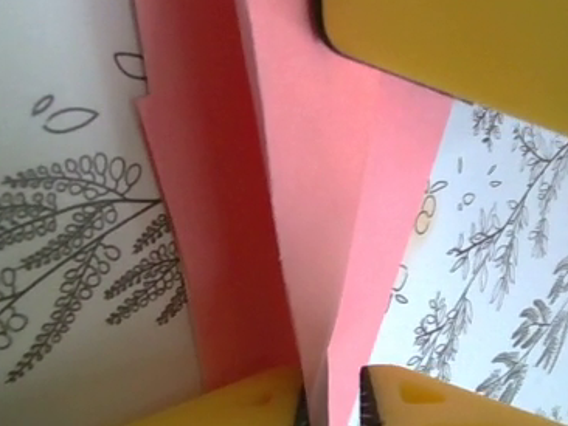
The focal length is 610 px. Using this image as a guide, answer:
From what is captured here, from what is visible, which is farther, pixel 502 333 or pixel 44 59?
pixel 502 333

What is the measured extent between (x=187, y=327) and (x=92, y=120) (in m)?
0.032

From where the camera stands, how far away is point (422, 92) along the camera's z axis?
117 millimetres

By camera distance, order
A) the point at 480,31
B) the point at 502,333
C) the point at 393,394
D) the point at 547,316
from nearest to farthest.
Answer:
the point at 480,31 → the point at 393,394 → the point at 502,333 → the point at 547,316

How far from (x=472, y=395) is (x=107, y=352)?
4.6 cm

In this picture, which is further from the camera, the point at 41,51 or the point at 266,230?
the point at 266,230

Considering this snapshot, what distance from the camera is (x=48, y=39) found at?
65 mm

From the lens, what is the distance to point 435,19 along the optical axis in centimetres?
5.9

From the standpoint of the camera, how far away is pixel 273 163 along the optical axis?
73mm

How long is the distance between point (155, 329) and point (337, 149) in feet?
0.110

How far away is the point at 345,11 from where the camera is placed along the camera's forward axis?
0.217 ft

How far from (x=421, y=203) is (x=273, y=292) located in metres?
0.047

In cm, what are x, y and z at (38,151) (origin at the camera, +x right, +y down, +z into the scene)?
(-2.6, -0.7, 6.7)

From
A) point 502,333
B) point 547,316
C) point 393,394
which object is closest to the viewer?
point 393,394

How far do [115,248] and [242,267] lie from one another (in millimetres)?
19

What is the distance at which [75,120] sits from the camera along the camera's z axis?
6.9cm

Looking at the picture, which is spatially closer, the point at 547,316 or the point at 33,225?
the point at 33,225

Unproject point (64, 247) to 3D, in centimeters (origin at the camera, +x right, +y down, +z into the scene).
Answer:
(-2.5, 0.4, 7.1)

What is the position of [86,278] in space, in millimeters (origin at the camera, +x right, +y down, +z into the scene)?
(-23, 8, 73)

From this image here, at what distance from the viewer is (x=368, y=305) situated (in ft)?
0.371

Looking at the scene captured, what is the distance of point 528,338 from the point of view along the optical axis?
18.0 centimetres

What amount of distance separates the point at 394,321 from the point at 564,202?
95mm

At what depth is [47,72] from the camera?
6.6 centimetres
